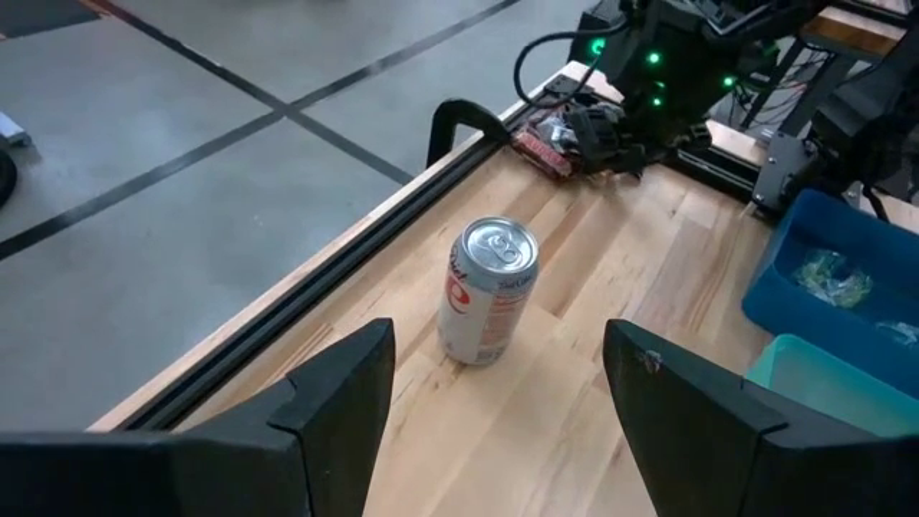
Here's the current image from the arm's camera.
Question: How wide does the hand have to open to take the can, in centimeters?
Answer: 6.1 cm.

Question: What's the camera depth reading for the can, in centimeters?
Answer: 32.2 cm.

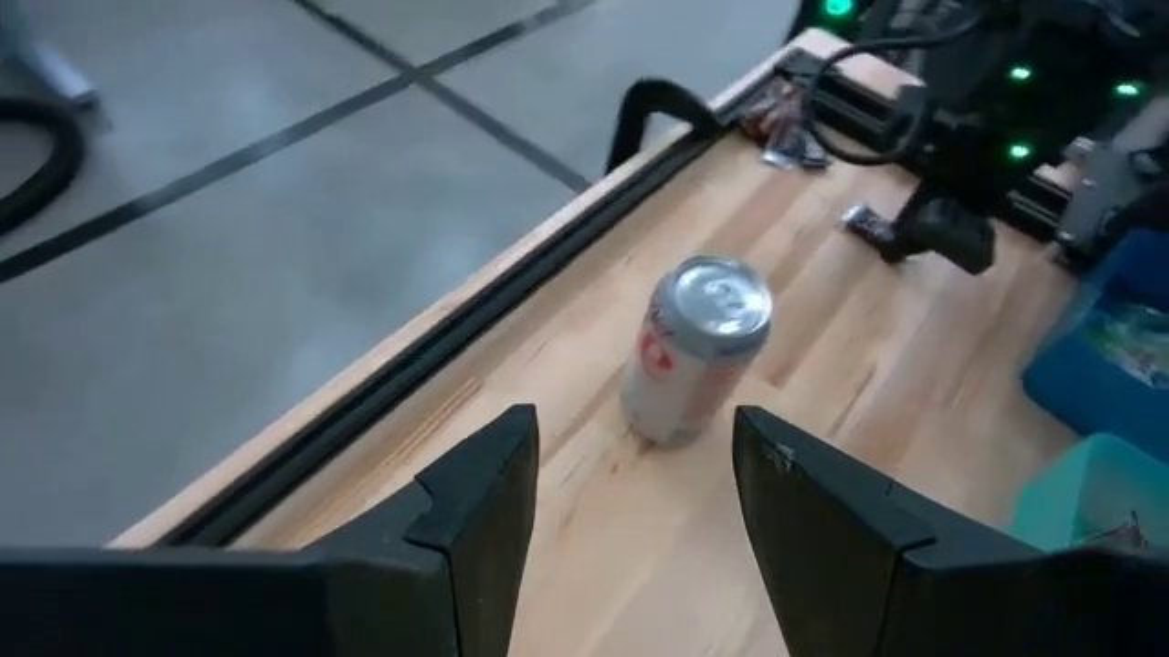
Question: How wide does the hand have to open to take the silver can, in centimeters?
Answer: 5.9 cm.

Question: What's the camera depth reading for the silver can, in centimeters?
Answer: 30.3 cm.

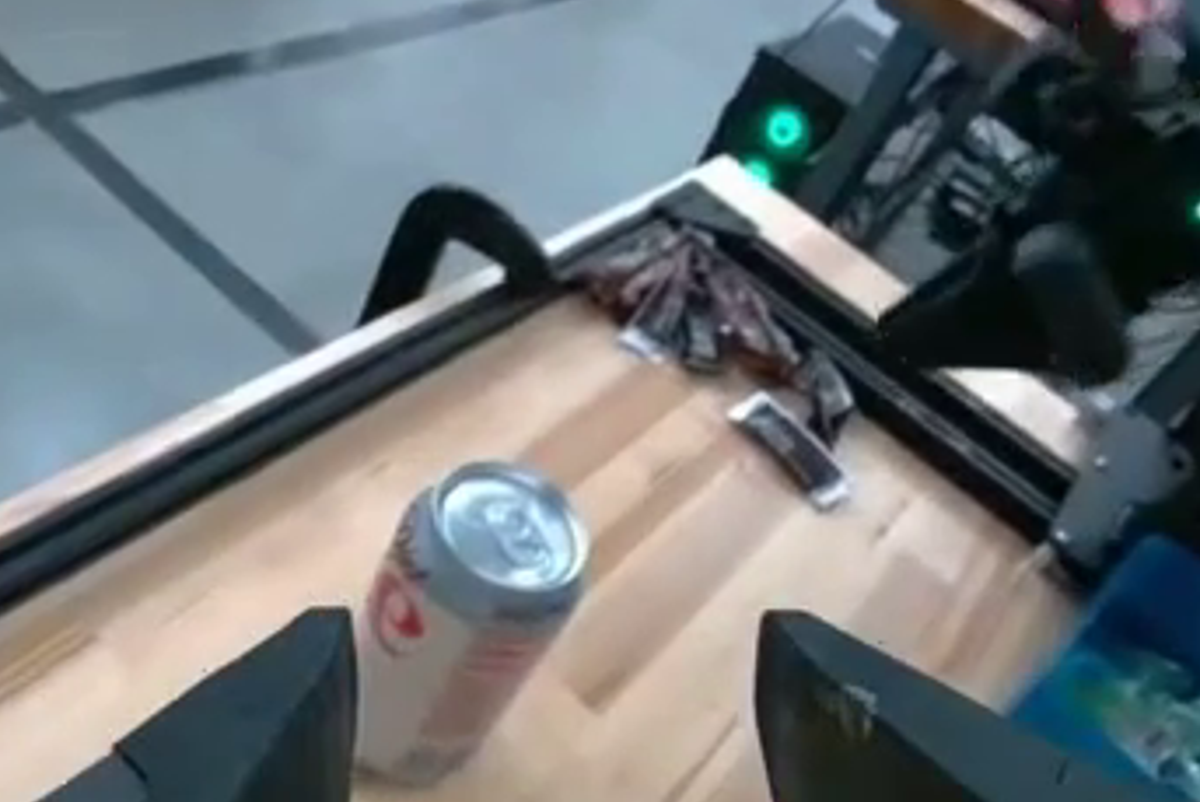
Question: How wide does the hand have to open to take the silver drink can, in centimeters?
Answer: 6.0 cm.

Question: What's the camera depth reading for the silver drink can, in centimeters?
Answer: 35.9 cm.

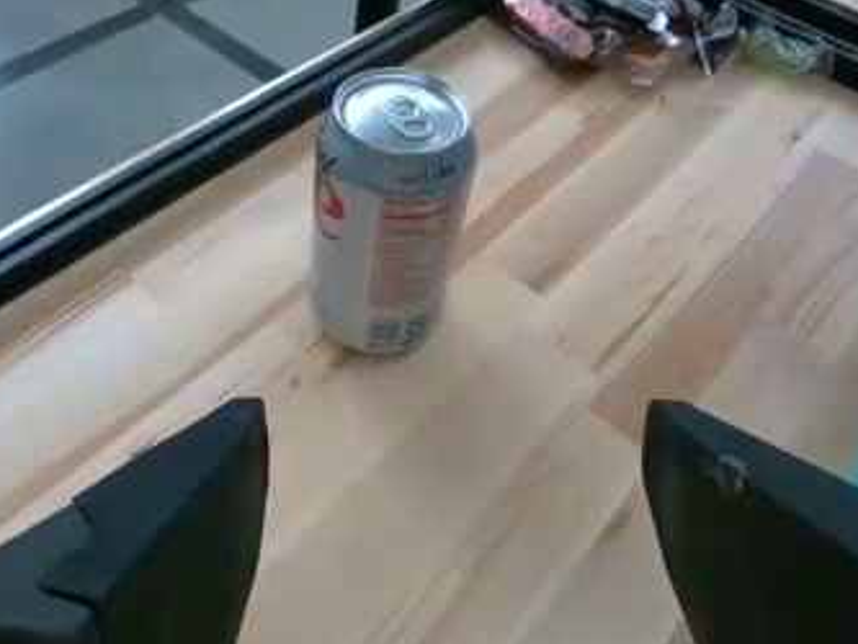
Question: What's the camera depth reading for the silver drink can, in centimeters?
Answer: 32.6 cm.

